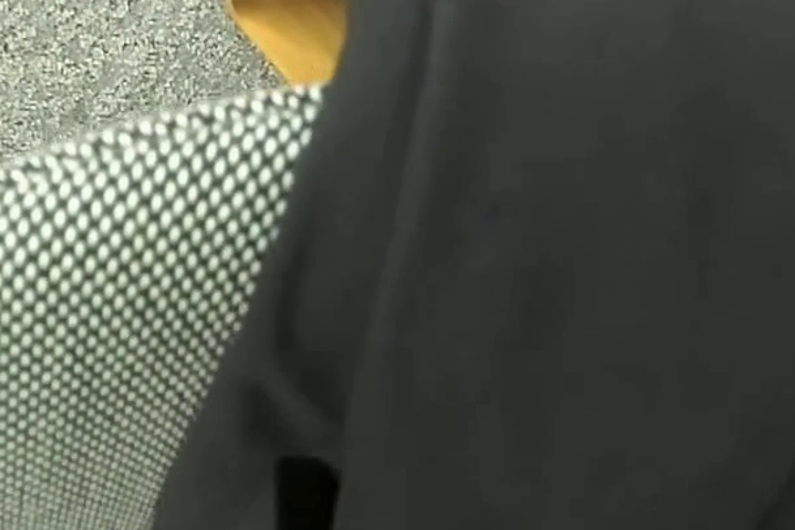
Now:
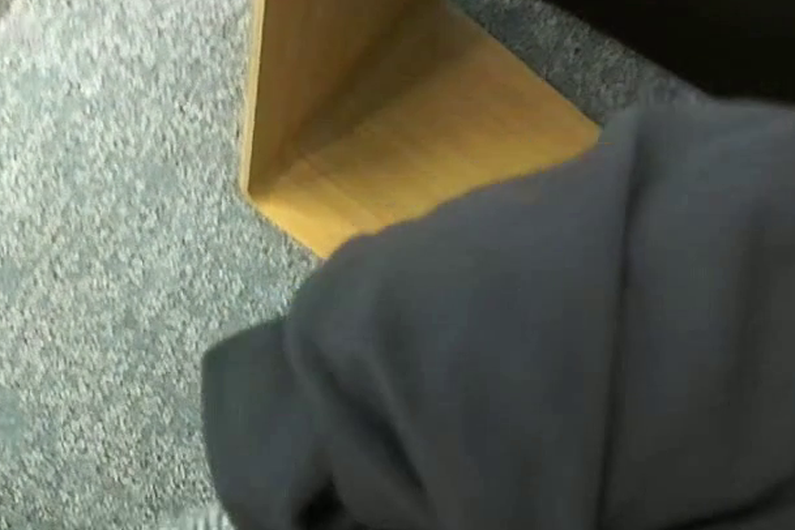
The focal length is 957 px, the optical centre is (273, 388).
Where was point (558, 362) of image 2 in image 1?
moved
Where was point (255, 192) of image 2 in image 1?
[239, 4]
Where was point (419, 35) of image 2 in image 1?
out of view
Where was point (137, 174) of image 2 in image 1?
out of view
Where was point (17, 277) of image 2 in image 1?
out of view
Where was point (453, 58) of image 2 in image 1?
out of view
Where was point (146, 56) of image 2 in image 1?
out of view
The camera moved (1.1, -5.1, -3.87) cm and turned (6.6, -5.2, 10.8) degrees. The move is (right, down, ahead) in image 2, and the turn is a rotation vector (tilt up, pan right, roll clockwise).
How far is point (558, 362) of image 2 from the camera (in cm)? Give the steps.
Match in image 1: it moved, so can't triangulate
Depth ≈ 11.7 cm
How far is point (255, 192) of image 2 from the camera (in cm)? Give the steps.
Match in image 1: (239, 4)
Lens distortion: small
With the camera's turn undone = (239, 4) rotated by (-6.6, 5.2, -10.8) degrees = (267, 131)
Shift in y = 131 - 192 = -61 px
Pixels from centre = 131 - 388 = -257 px
Depth = (focal length · move down - pixels from centre · move ahead) / shift = (957 · (-5.1) - (-257) · (-3.87)) / (-61) = (-4880.7 - 994.59) / (-61) = -5875.29 / (-61) = 96.3 cm
